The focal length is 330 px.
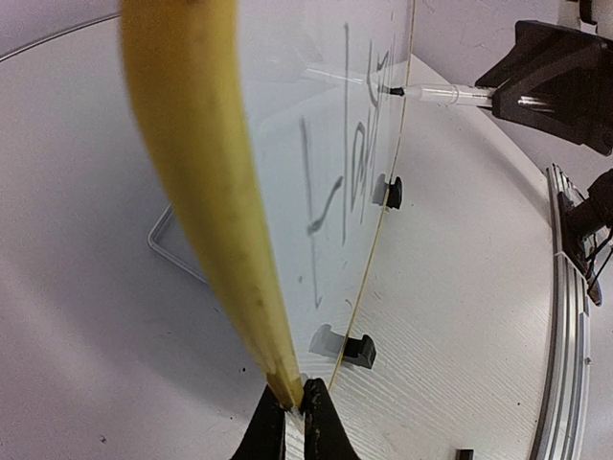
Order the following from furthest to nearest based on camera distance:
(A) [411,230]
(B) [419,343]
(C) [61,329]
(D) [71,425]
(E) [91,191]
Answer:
(A) [411,230] → (B) [419,343] → (E) [91,191] → (C) [61,329] → (D) [71,425]

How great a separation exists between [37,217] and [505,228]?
1.674ft

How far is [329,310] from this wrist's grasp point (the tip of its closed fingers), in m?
0.127

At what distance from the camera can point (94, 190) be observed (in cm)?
21.0

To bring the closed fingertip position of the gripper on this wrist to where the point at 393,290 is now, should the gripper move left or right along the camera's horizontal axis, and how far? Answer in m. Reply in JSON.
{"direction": "right", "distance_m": 0.079}

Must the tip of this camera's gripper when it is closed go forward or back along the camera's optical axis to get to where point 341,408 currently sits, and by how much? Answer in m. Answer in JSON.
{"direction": "forward", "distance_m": 0.101}

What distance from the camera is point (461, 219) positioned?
351mm

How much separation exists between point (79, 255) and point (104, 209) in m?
0.040

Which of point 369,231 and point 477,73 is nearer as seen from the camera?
point 369,231

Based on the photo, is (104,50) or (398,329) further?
(104,50)

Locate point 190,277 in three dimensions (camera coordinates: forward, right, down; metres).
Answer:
(0.207, -0.072, 0.035)

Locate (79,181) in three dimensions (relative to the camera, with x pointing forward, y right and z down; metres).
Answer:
(0.208, -0.167, -0.032)

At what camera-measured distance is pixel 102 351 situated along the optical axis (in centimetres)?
16.1

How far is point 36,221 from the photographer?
18.0 centimetres

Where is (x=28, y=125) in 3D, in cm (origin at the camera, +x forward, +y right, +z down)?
(21.1, -24.0, -8.8)

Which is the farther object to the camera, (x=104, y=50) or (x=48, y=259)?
(x=104, y=50)

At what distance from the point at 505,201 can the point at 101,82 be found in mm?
543

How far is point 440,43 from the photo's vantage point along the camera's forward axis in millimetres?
579

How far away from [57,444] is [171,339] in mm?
101

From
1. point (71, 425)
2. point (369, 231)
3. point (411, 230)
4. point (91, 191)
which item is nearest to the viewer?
point (71, 425)

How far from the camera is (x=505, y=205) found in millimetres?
416

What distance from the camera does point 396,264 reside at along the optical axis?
276 mm

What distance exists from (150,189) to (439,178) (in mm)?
323

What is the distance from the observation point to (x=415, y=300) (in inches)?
10.38

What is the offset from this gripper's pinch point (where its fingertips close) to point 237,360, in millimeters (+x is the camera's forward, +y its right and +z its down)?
(96, -39, 33)

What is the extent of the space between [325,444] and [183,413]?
138 mm

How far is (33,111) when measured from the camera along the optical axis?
0.721ft
